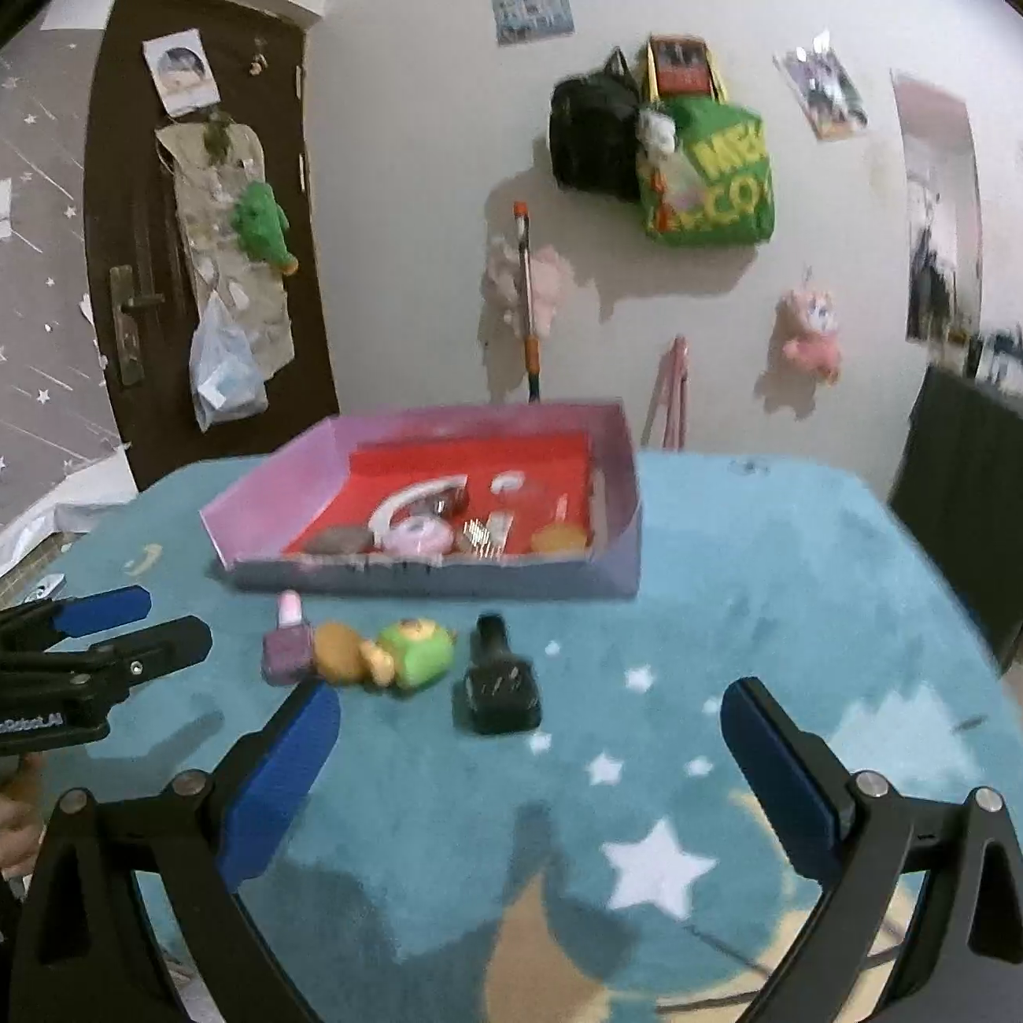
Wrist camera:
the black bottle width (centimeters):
3
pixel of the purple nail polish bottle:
(286, 642)
